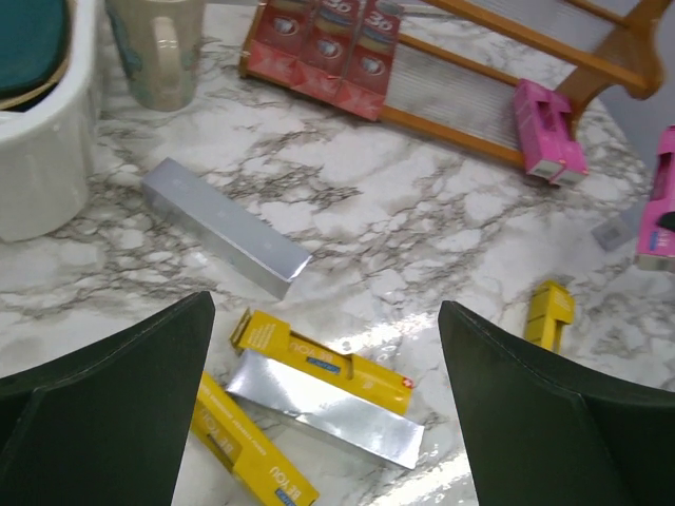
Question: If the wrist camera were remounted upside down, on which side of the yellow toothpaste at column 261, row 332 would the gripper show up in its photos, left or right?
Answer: left

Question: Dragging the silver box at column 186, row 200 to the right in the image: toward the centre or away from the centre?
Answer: toward the centre

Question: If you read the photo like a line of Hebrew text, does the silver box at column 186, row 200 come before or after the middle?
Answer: after

